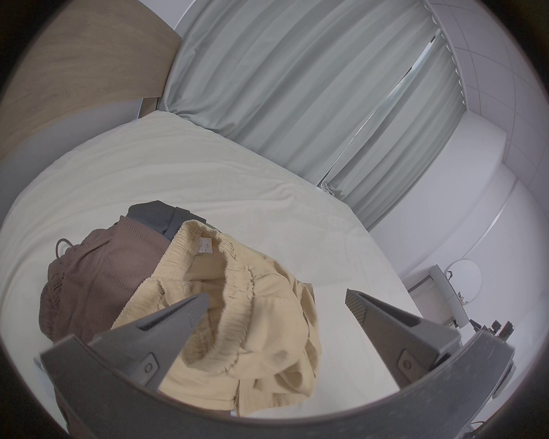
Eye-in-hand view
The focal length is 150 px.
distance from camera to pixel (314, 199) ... 96.0 cm
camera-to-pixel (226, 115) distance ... 80.8 cm
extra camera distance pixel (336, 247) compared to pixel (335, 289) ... 22.0 cm
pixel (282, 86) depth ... 77.0 cm
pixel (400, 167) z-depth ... 134.7 cm
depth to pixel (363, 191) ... 156.2 cm
